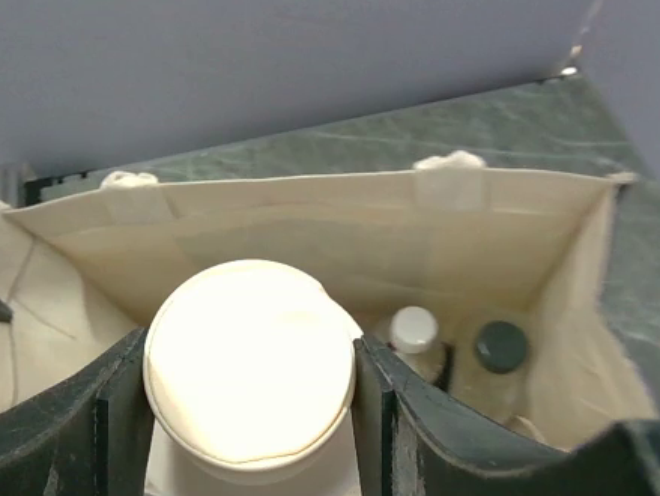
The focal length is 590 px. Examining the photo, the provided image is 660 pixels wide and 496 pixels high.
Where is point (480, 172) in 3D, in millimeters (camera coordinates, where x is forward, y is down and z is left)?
(323, -40, -79)

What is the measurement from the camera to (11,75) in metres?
0.596

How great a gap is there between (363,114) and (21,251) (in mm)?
535

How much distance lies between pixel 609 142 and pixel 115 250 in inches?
24.31

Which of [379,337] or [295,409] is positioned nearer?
[295,409]

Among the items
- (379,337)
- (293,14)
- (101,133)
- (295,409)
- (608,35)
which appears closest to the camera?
(295,409)

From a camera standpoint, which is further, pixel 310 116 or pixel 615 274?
pixel 310 116

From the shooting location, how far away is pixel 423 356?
44.9 centimetres

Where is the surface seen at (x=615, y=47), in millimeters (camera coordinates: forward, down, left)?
(745, -241, -342)

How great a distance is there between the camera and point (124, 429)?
10.9 cm

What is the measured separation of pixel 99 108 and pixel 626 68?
62.0cm

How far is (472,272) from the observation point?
1.420 feet

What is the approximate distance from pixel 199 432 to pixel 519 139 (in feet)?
2.294

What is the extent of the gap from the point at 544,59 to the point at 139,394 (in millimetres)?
813

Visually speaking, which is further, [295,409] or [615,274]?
[615,274]

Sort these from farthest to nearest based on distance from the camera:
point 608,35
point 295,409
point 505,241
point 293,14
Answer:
1. point 608,35
2. point 293,14
3. point 505,241
4. point 295,409

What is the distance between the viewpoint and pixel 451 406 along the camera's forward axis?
9.5cm

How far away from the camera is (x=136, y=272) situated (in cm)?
40.5

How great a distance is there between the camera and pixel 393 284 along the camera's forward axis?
456 millimetres

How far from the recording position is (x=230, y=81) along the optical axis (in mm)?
687

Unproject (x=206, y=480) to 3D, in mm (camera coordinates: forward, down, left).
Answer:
(127, 51, 27)

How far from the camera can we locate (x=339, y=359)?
0.125 meters

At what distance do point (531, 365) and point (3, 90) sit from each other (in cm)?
58.1
